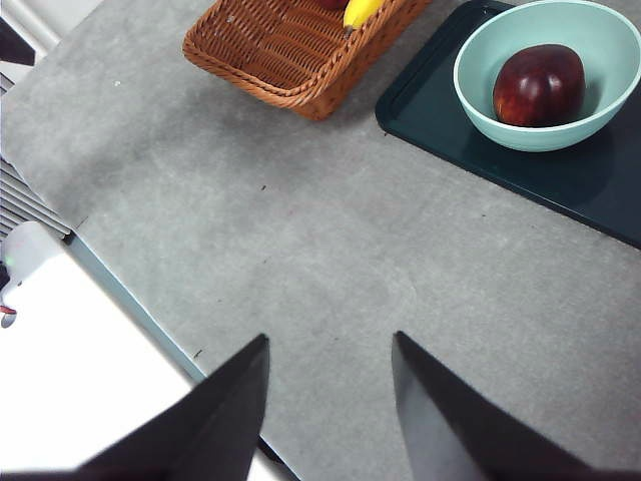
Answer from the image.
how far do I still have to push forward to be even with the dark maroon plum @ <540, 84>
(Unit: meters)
0.217 m

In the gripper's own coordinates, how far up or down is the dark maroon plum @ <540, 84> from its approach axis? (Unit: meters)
Up 0.059 m

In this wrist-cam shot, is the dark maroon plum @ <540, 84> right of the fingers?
Yep

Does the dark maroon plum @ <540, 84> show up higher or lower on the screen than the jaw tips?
Higher

